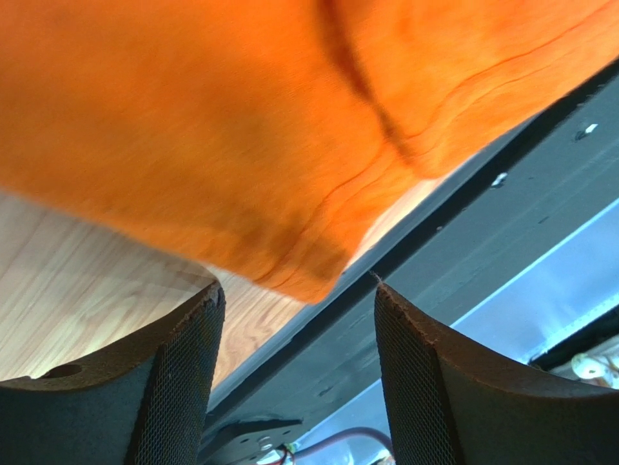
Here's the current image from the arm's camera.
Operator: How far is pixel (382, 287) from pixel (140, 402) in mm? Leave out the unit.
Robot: 86
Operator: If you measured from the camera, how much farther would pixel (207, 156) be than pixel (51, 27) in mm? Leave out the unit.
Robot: 30
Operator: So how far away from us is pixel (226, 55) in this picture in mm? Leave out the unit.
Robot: 81
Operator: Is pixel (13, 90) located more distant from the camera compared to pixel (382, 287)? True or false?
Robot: false
